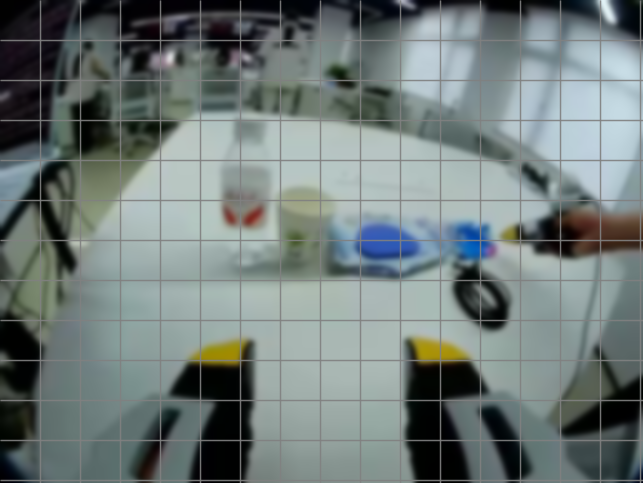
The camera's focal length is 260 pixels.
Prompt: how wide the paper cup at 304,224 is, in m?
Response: 0.061

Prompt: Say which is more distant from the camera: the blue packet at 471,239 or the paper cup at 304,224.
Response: blue packet

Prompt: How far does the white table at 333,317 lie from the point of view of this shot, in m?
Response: 0.272

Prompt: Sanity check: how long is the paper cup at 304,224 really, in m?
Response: 0.099

